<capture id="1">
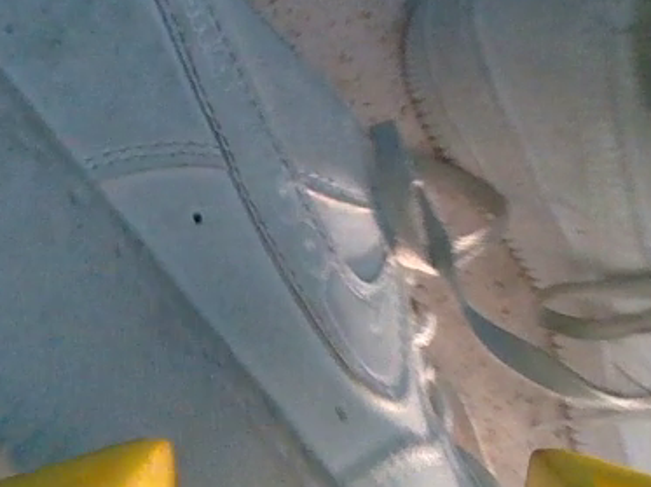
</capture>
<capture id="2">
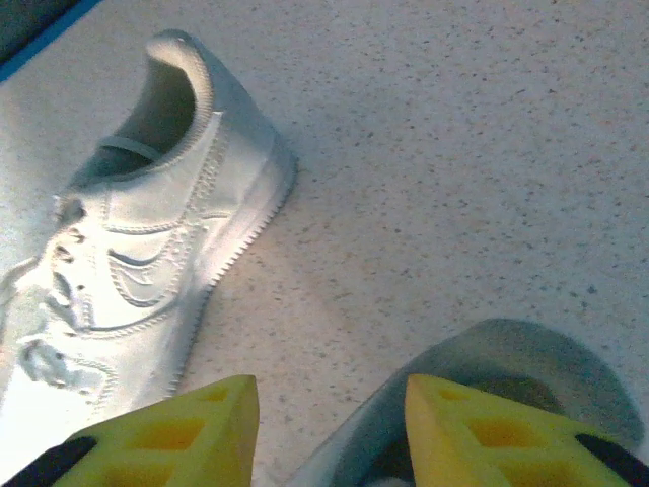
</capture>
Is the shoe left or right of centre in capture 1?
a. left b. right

b.

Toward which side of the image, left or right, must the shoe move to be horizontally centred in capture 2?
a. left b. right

b.

